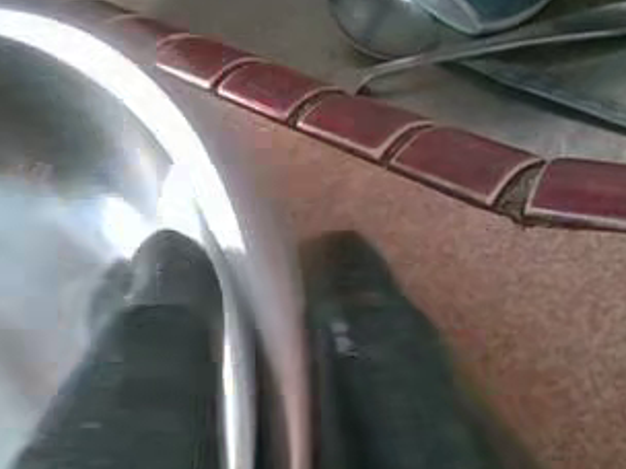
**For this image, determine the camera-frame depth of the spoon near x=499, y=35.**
The depth is 0.343m.

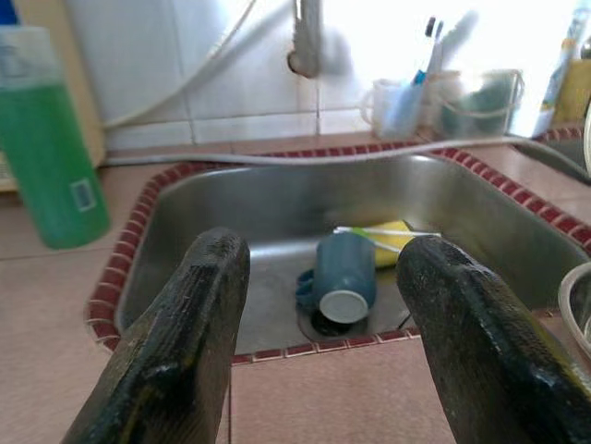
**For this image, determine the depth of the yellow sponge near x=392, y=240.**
The depth is 0.541m.

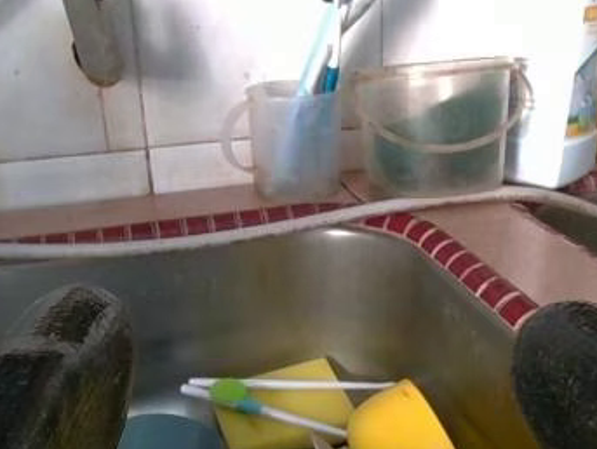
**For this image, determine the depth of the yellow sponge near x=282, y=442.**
The depth is 0.474m.

